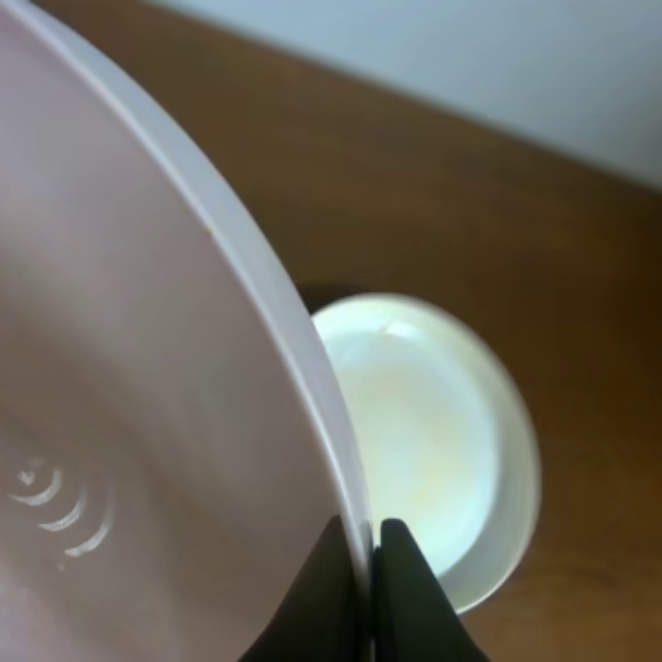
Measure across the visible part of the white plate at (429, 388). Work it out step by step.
True size ≈ 18.1 cm
Edges: (401, 296), (486, 595)
Size in the image = sqrt((486 - 401)^2 + (595 - 296)^2) = 311 px
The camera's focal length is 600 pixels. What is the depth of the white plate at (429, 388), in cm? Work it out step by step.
Distance from the camera = focal length * true size / size in the image = 600 * 18.1 / 311 = 34.9 cm
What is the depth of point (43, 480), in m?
0.150
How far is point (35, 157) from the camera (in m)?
0.111
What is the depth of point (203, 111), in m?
0.406
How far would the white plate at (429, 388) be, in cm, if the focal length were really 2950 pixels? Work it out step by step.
Distance from the camera = focal length * true size / size in the image = 2950 * 18.1 / 311 = 171.7 cm
